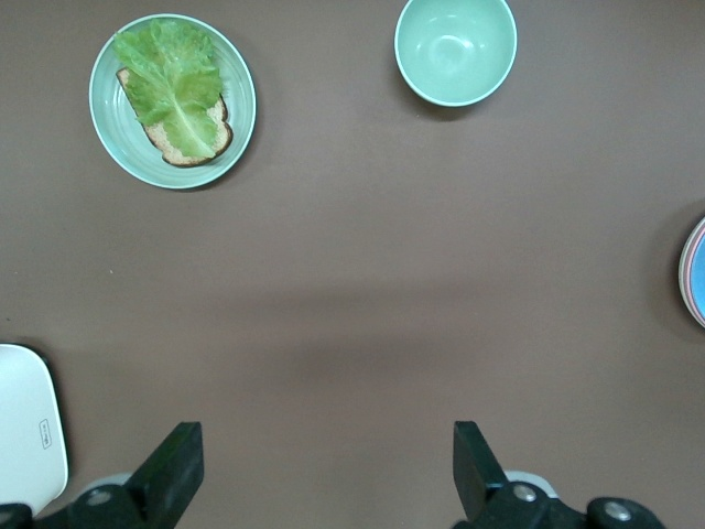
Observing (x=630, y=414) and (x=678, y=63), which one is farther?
(x=630, y=414)

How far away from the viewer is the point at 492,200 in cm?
54.3

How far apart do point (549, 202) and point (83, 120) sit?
598 mm

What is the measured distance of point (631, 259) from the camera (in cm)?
55.4

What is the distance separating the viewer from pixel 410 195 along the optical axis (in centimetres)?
54.3

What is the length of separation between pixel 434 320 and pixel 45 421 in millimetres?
531

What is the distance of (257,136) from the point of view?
533 mm

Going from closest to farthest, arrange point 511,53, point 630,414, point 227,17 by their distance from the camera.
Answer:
point 511,53
point 227,17
point 630,414

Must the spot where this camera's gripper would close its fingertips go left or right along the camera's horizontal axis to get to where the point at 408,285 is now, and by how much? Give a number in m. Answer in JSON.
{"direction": "right", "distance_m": 0.079}

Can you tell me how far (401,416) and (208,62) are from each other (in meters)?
0.511

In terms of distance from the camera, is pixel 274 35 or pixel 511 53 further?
pixel 274 35

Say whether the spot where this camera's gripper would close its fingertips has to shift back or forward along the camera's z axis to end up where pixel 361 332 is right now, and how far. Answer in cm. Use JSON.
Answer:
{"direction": "forward", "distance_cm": 40.7}

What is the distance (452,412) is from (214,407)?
330mm

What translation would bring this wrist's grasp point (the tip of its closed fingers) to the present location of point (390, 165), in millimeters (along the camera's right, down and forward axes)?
(54, -192, 373)

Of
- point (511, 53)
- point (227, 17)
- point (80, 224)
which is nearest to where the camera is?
point (511, 53)

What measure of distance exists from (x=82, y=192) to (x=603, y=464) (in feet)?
2.622

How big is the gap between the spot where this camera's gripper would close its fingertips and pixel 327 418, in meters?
0.452

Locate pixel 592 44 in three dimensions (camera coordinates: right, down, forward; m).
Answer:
(0.286, -0.272, 0.512)

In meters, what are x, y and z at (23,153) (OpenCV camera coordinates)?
(-0.423, -0.147, 0.538)

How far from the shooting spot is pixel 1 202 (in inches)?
21.58

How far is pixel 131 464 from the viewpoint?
60.6 cm

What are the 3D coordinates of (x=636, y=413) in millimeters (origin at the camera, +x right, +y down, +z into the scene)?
(389, 201, 587)

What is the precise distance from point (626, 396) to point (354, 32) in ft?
1.964

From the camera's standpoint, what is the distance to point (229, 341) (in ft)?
1.886

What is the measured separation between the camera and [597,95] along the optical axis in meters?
0.522

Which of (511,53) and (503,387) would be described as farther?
(503,387)

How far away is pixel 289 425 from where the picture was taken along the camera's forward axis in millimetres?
594
